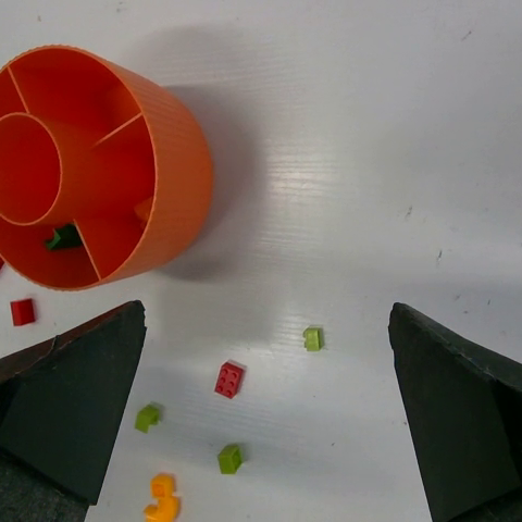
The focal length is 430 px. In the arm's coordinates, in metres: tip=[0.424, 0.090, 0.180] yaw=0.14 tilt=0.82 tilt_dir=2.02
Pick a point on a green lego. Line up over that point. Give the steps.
Green lego: at (230, 457)
Spot straight below the gripper: (350, 261)
Offset right in the picture ≈ -0.092 m
Offset up in the picture ≈ -0.160 m
Picture right, in the arm's axes = (cos(yaw), sin(yaw)) = (cos(0.14), sin(0.14)) = (0.990, 0.140)
Picture up, in the arm's axes = (-sin(yaw), cos(yaw)) = (-0.140, 0.990)
Move = offset right × picture right + offset up × picture up = -0.092 × (0.990, 0.140) + (-0.160) × (-0.140, 0.990) = (-0.069, -0.171) m
Goal = tip + move = (0.424, 0.090) + (-0.069, -0.171) = (0.355, -0.081) m
Length of the move = √((-0.069)² + (-0.171)²) = 0.184 m
Lined up already (within 0.02 m)? 0.184 ≥ 0.02, so no
